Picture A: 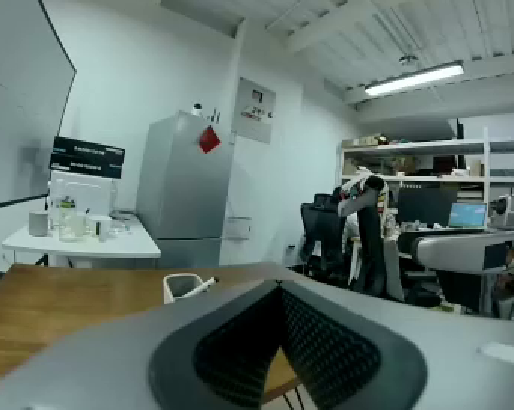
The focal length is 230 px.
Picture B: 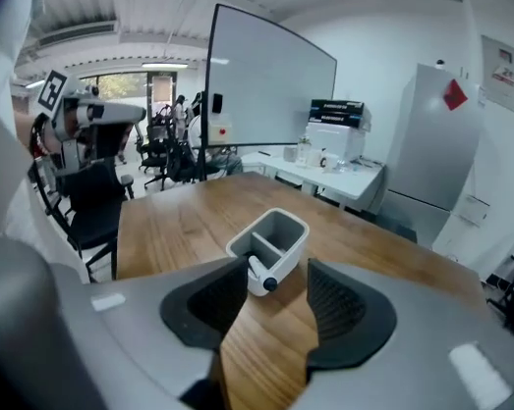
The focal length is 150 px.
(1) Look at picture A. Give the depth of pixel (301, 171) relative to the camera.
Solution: 2.96 metres.
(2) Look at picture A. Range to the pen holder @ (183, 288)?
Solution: 0.57 metres.
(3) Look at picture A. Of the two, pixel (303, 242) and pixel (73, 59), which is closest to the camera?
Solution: Pixel (73, 59).
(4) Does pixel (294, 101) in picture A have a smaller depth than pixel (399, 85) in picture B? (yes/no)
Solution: No.
